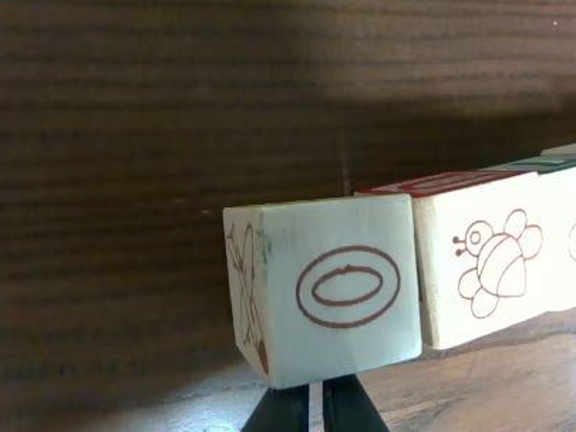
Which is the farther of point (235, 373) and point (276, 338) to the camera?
point (235, 373)

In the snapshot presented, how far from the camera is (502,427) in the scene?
0.132m

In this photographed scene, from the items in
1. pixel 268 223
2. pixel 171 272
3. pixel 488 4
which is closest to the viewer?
pixel 268 223

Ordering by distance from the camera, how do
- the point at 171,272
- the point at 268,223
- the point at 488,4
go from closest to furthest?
the point at 268,223
the point at 171,272
the point at 488,4

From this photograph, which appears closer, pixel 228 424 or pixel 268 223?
pixel 268 223

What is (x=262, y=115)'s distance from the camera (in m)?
0.102

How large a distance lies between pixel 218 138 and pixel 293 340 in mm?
47

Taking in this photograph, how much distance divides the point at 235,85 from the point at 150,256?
0.040 metres

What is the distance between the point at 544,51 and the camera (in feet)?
0.414

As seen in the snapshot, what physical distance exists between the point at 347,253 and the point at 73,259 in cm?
5.4

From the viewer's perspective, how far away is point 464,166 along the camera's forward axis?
4.73 inches

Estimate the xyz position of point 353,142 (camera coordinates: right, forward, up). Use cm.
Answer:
(1.6, 11.0, 1.7)

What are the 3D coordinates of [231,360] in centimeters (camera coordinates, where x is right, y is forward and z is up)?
(-1.3, 10.4, -3.3)

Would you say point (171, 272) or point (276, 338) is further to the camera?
point (171, 272)

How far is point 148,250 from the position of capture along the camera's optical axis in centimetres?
9.7

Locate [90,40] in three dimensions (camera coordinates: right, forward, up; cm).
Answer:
(-3.8, 9.1, 3.4)

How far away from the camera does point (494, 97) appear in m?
0.122

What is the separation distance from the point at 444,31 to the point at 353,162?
42mm

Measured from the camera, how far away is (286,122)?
10.4cm

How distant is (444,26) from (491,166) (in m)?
0.039

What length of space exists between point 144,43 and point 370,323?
0.229 feet

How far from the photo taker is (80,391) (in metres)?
0.095

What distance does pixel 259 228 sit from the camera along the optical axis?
74mm
